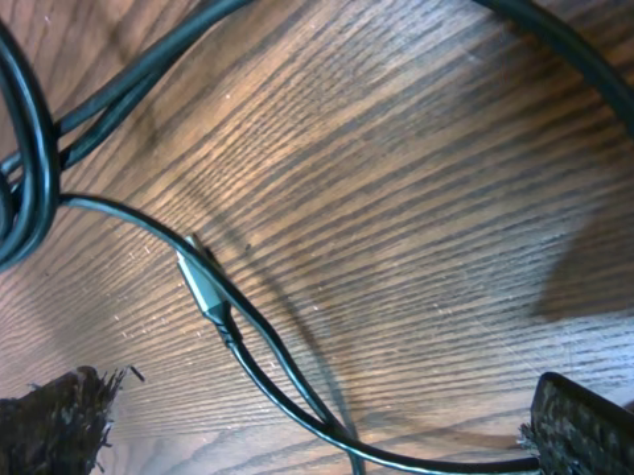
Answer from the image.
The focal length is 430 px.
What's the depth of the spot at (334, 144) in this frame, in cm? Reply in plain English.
The spot at (334, 144) has a depth from the camera of 11.3 cm.

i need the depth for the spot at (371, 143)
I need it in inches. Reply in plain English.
The distance from the camera to the spot at (371, 143) is 4.3 in.

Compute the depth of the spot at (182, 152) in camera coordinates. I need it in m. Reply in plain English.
Relative to the camera, the spot at (182, 152) sits at a depth of 0.142 m.

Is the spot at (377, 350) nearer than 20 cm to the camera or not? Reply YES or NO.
YES

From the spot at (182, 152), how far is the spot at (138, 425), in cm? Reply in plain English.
The direct distance between the spot at (182, 152) and the spot at (138, 425) works out to 21.5 cm.

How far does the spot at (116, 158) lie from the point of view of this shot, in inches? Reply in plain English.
The z-distance from the camera to the spot at (116, 158) is 6.4 in.

